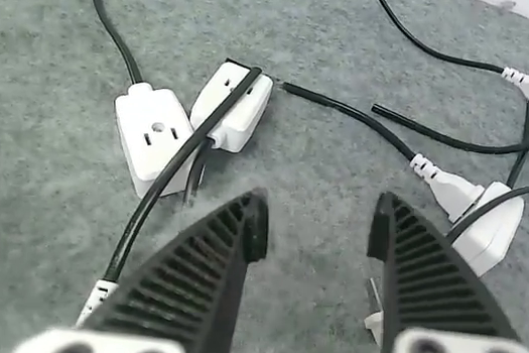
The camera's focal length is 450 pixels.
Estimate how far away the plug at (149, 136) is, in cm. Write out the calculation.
Real span: about 3.1 cm
Opposite edges: (122, 145), (190, 125)
Apparent span = sqrt((190 - 122)^2 + (145 - 125)^2) = 71 px
Depth = focal length * real span / apparent span = 450 * 3.1 / 71 = 19.6 cm
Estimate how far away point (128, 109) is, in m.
0.21
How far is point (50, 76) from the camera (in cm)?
23.2
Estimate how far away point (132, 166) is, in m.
0.20
